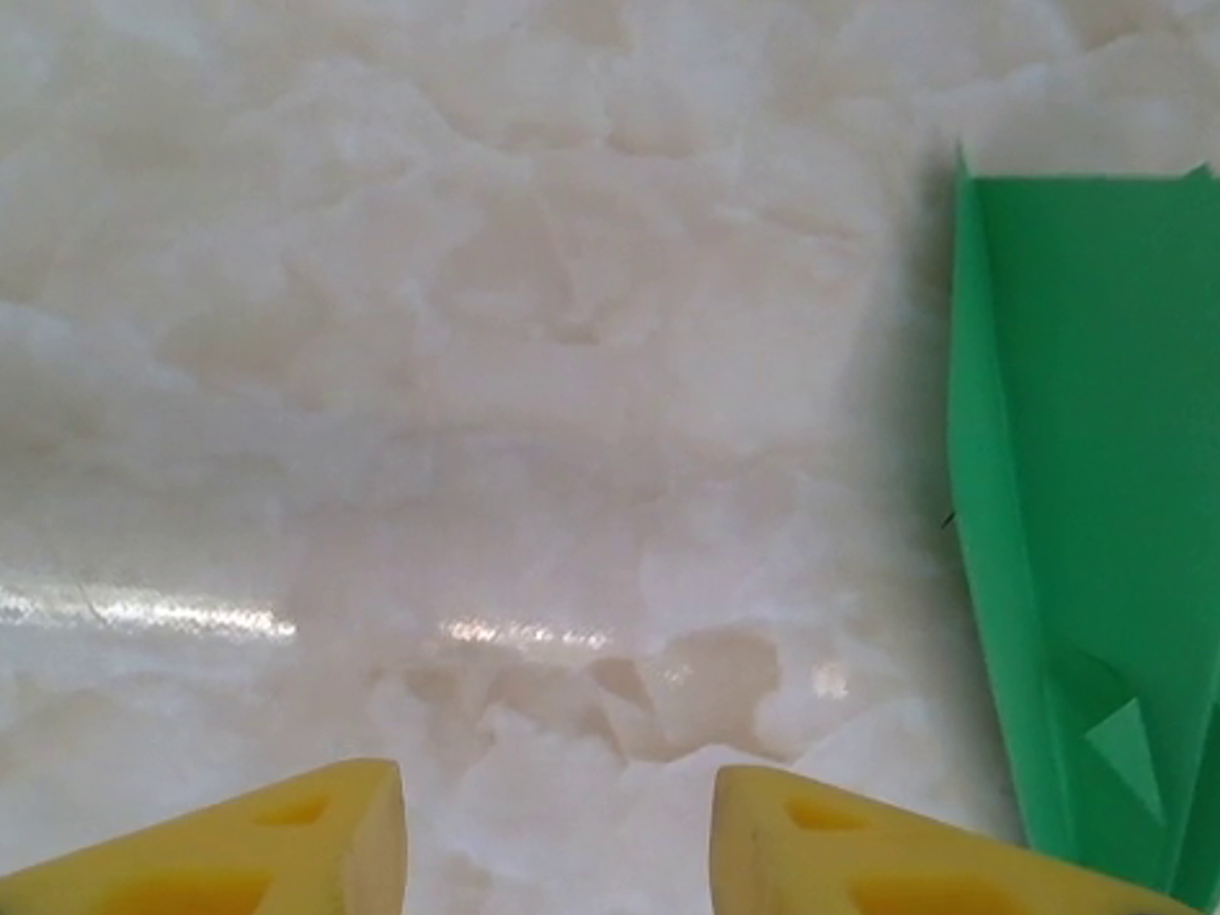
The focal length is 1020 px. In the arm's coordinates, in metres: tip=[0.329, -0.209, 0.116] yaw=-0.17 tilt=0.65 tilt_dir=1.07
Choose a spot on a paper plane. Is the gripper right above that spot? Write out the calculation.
Paper plane: pixel (1151, 563)
Where the gripper would land: (425, 701)
Gap right in the image ≈ 0.127 m
Gap up in the image ≈ 0.027 m
Image right, in the arm's axes = (cos(yaw), sin(yaw)) = (cos(-0.17), sin(-0.17)) = (0.986, -0.169)
Image up, in the arm's axes = (-sin(yaw), cos(yaw)) = (0.169, 0.986)
Move = gap right · image right + gap up · image up = 0.127 · (0.986, -0.169) + 0.027 · (0.169, 0.986) = (0.130, 0.005) m
Goal = tip + move = (0.329, -0.209) + (0.130, 0.005) = (0.459, -0.204) m
Distance to move = √(0.130² + 0.005²) = 0.130 m
Lined up (within 0.02 m)? 0.130 ≥ 0.02, so no
